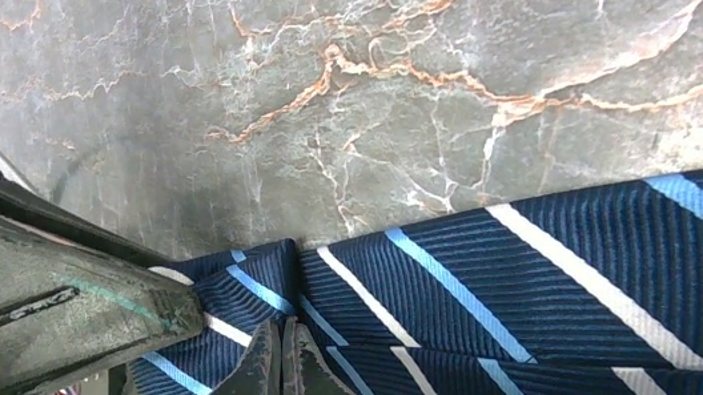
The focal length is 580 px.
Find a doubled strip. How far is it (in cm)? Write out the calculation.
Pixel: (577, 269)
Edges: (500, 206), (698, 370)
Size in pixels = √((698 − 500)² + (370 − 206)²) = 257 px
Physical size ≈ 3.9 cm
Depth = focal length × physical size ÷ size in pixels = 580 × 3.9 ÷ 257 = 8.8 cm
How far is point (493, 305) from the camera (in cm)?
10.5
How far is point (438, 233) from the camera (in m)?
0.11
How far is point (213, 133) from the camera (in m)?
0.18
